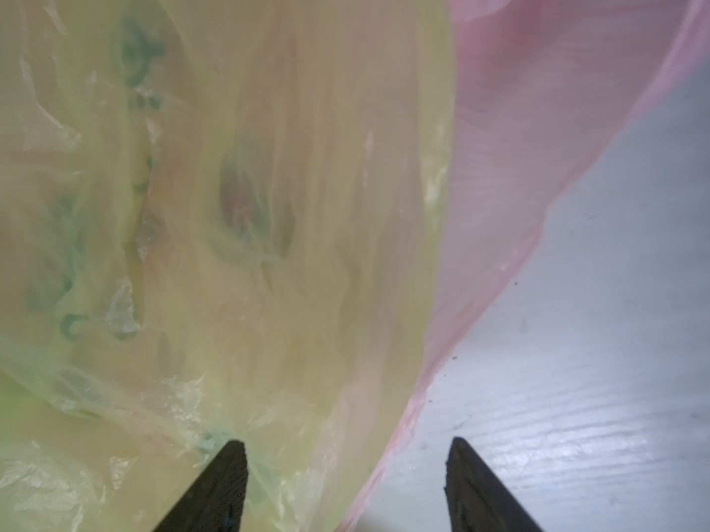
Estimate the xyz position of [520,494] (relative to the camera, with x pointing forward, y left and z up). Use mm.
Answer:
(124, -61, -79)

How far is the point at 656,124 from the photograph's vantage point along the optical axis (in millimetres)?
94

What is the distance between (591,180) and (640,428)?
0.076 meters

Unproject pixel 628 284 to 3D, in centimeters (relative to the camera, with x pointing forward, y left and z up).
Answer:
(10.3, -8.3, -0.5)

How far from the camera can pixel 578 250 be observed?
0.105m

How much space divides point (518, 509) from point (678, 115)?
103mm

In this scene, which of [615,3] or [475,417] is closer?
[615,3]

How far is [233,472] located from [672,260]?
134 millimetres

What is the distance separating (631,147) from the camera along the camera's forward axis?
97 millimetres

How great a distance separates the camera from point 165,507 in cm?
14.5

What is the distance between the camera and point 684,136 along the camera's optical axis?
93 mm

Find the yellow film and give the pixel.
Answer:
(135,233)

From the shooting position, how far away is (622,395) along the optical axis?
0.109 m

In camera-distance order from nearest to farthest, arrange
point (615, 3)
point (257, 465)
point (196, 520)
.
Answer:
point (196, 520) → point (615, 3) → point (257, 465)

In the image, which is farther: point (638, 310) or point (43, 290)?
point (43, 290)

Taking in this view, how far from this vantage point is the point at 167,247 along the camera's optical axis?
12.9 cm

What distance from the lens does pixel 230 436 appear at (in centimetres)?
13.7
